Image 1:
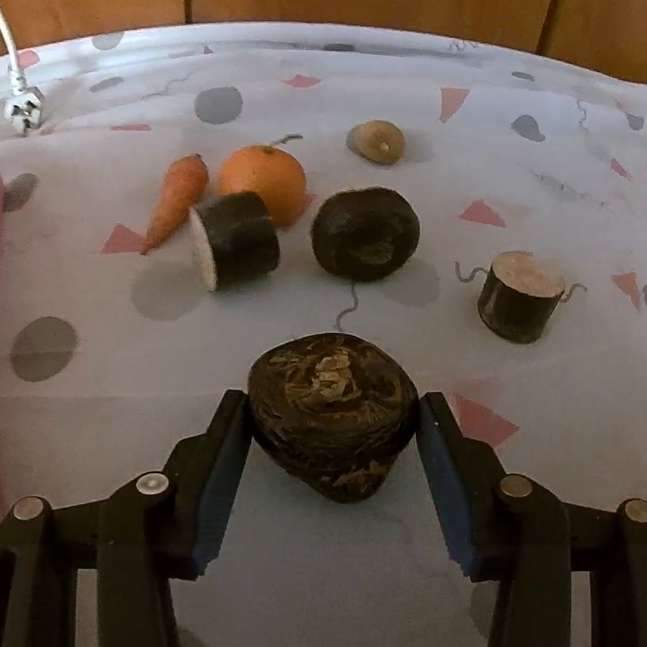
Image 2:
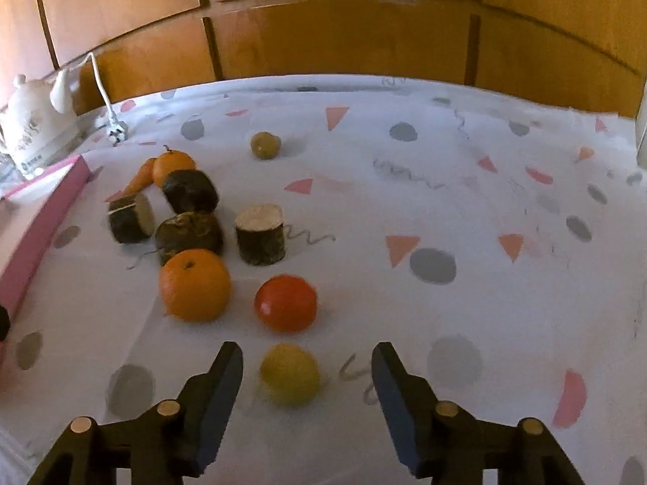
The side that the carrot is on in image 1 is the left.
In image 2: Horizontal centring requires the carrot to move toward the right.
